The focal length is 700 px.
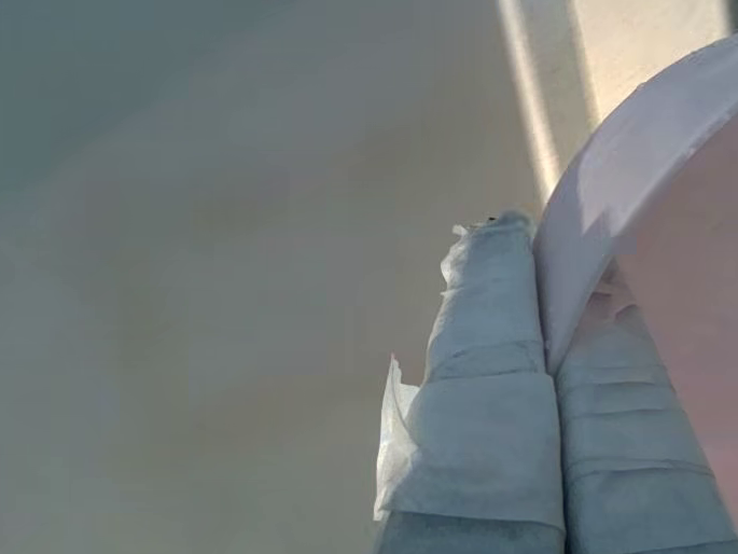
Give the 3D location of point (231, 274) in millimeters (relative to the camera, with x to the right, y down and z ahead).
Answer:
(-91, -2, 490)

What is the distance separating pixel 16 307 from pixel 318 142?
0.216 metres

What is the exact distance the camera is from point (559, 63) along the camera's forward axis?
477 millimetres

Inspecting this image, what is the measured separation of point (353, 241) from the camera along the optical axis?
19.86 inches

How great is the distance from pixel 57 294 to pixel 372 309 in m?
0.203

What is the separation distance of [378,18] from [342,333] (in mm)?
220

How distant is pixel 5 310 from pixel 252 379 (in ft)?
0.515

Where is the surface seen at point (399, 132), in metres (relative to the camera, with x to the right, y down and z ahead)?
(0.022, -0.102, 0.496)

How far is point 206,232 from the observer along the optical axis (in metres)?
0.483

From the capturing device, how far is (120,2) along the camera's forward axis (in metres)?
0.452

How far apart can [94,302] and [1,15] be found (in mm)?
178

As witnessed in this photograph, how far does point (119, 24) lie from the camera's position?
1.488ft

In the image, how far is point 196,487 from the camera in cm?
51.2

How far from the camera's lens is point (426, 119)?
49.7 cm

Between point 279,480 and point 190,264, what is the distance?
0.169 metres

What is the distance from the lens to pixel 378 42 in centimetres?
48.0

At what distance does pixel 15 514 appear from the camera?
49.3 cm

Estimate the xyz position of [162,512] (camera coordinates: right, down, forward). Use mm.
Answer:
(-142, 165, 510)
